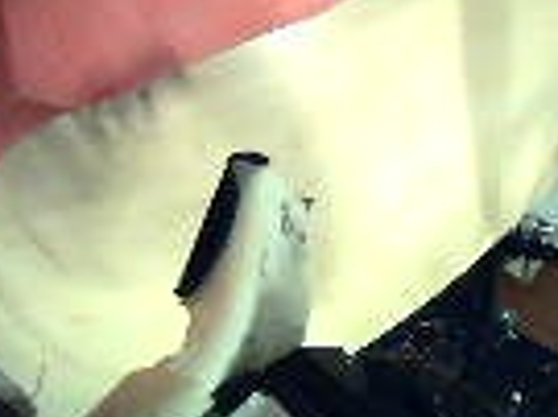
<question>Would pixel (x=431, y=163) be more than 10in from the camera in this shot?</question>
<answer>no</answer>
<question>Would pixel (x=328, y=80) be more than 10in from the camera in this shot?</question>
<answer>no</answer>
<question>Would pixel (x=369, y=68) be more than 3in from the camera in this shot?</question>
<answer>yes</answer>
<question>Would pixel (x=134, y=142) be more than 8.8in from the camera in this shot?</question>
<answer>no</answer>
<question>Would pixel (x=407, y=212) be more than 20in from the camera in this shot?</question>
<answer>no</answer>
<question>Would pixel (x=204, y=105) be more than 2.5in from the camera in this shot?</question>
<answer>yes</answer>
